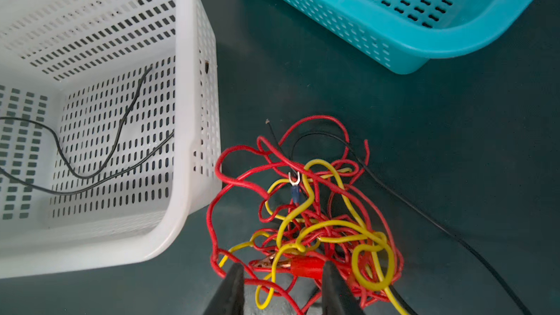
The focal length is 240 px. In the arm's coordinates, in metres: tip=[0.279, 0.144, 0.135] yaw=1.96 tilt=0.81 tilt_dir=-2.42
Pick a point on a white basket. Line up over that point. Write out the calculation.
White basket: at (51, 60)
Going straight down, the gripper lands at: (317, 251)
Offset right in the picture ≈ -0.350 m
Offset up in the picture ≈ 0.208 m
Picture right, in the arm's axes = (cos(yaw), sin(yaw)) = (cos(1.96), sin(1.96)) = (-0.379, 0.925)
Picture up, in the arm's axes = (-sin(yaw), cos(yaw)) = (-0.925, -0.379)
Move = offset right × picture right + offset up × picture up = -0.350 × (-0.379, 0.925) + 0.208 × (-0.925, -0.379) = (-0.060, -0.403) m
Goal = tip + move = (0.279, 0.144) + (-0.060, -0.403) = (0.219, -0.259) m
Length of the move = √((-0.060)² + (-0.403)²) = 0.407 m
Lined up already (within 0.02 m)? 0.407 ≥ 0.02, so no
